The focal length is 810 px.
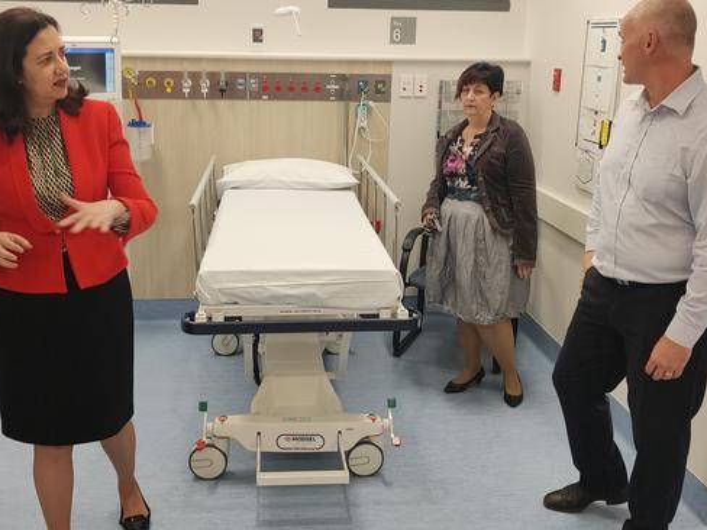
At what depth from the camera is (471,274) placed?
355 centimetres

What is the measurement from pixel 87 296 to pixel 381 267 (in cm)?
95

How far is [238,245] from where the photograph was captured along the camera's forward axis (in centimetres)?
279

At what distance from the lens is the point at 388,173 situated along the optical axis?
180 inches

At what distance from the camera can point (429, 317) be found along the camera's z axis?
185 inches

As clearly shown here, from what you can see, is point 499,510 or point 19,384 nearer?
point 19,384

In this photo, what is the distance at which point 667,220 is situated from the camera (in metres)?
2.10

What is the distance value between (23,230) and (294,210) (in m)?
1.51

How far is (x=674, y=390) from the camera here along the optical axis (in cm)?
221

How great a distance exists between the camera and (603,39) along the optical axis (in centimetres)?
352

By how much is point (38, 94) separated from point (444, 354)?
273cm

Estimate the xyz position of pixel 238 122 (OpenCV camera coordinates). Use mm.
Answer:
(-626, -776, 4374)

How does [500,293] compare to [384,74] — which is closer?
[500,293]

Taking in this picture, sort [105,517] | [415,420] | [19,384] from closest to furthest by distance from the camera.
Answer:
[19,384], [105,517], [415,420]

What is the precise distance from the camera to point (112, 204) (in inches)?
77.0

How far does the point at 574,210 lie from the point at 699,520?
4.93 feet

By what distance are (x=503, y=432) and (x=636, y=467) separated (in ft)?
3.51

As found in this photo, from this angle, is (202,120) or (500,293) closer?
(500,293)

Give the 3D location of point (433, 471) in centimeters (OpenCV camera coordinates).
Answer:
(30, 77, 305)

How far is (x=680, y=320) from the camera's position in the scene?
6.73ft

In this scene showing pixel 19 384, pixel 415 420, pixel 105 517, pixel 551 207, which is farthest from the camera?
pixel 551 207

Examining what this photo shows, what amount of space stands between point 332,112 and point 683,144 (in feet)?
8.66

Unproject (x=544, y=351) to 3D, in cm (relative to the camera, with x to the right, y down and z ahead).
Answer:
(99, 45, 426)
